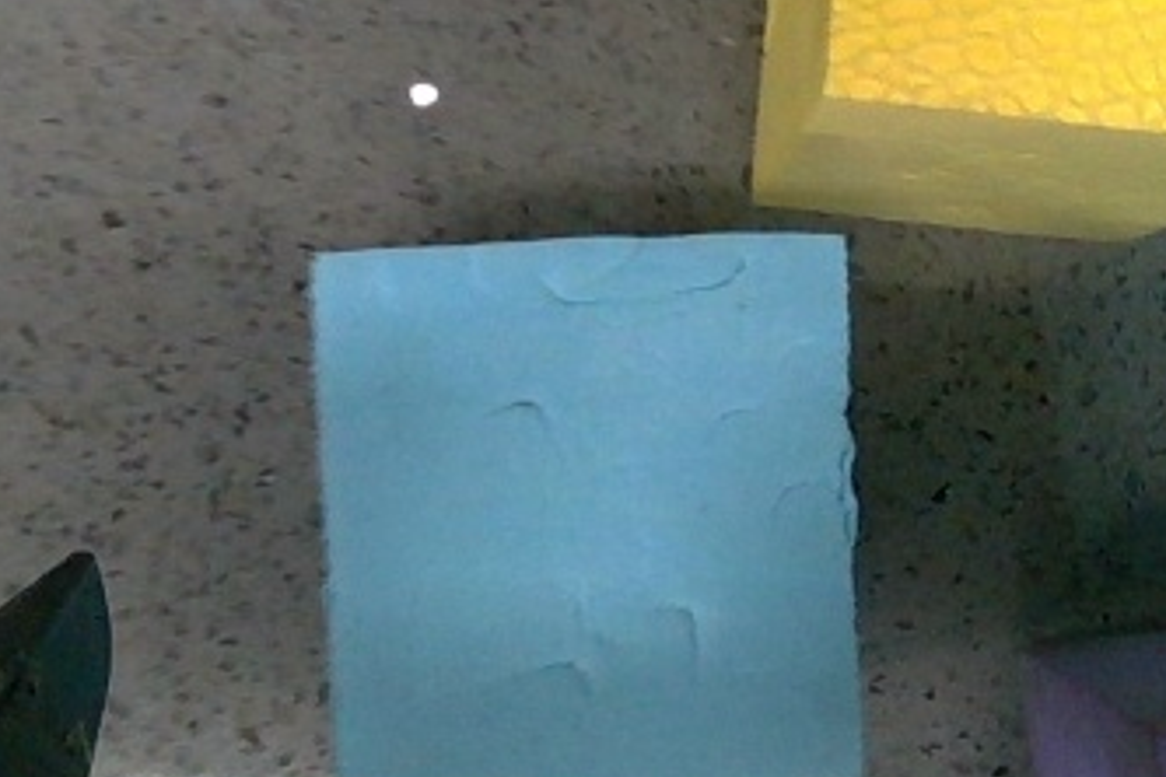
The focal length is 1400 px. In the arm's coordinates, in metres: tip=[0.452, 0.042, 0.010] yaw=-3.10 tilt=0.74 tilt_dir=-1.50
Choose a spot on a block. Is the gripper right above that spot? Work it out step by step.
Block: pixel (590, 509)
Going straight down, the gripper lands at: (624, 587)
Gap right in the picture ≈ -0.004 m
Gap up in the picture ≈ 0.008 m
Picture right, in the arm's axes = (cos(yaw), sin(yaw)) = (cos(-3.10), sin(-3.10)) = (-0.999, -0.042)
Picture up, in the arm's axes = (-sin(yaw), cos(yaw)) = (0.042, -0.999)
Move = gap right × picture right + gap up × picture up = -0.004 × (-0.999, -0.042) + 0.008 × (0.042, -0.999) = (0.004, -0.008) m
Goal = tip + move = (0.452, 0.042) + (0.004, -0.008) = (0.456, 0.034) m
Distance to move = √(0.004² + (-0.008)²) = 0.009 m
Lined up (within 0.02 m)? 0.009 < 0.02, so yes
